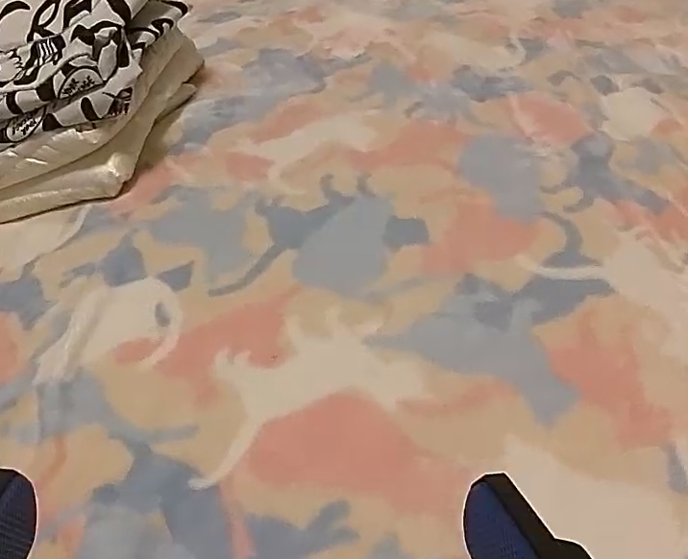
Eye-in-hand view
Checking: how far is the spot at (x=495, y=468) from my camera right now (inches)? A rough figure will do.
Around 17 inches.
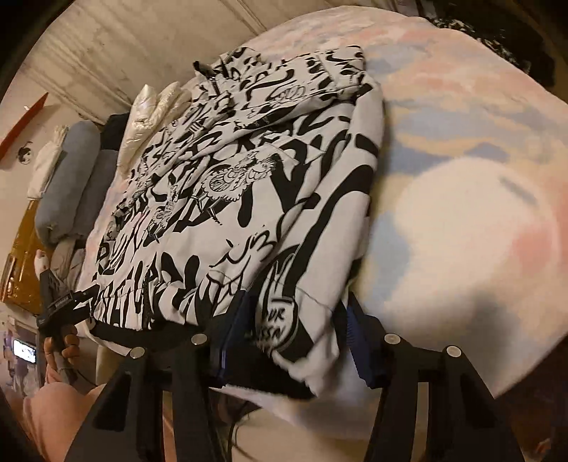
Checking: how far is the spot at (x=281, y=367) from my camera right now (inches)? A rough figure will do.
Around 4 inches.
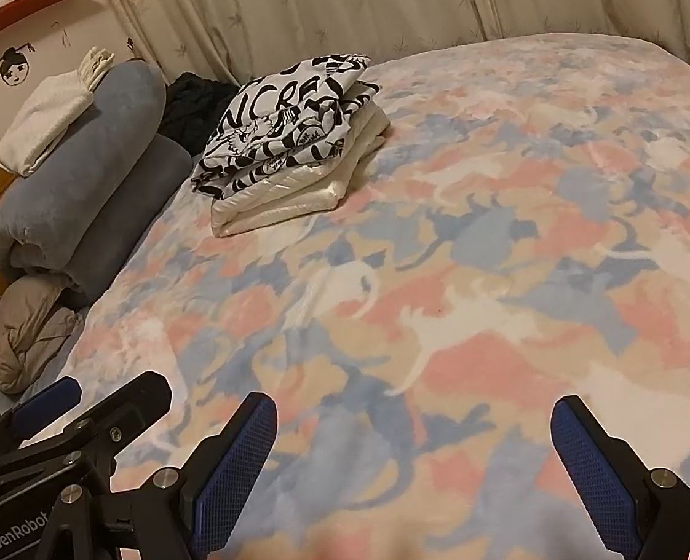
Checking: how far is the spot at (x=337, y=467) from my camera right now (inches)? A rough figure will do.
Around 16 inches.
